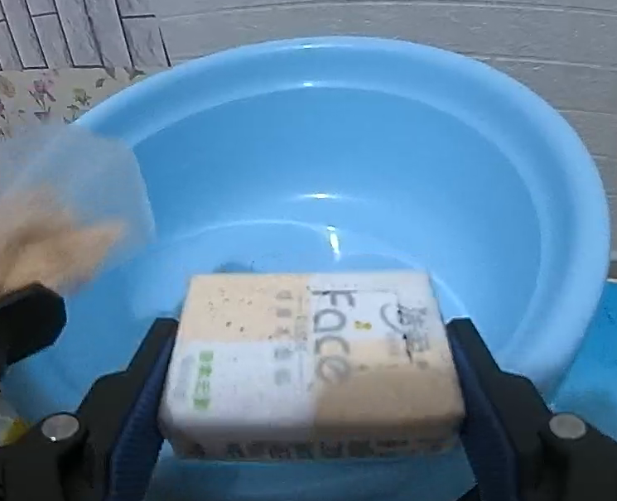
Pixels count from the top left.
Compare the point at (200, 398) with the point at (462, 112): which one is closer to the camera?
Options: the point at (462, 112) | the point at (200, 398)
the point at (200, 398)

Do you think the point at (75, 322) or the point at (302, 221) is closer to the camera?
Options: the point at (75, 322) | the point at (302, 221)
the point at (75, 322)

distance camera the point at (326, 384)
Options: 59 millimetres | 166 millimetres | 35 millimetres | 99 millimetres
99 millimetres

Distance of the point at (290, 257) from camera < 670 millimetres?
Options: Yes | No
Yes

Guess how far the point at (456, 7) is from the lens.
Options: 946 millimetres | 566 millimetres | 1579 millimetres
566 millimetres

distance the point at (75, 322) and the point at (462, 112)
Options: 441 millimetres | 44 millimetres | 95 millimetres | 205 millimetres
205 millimetres

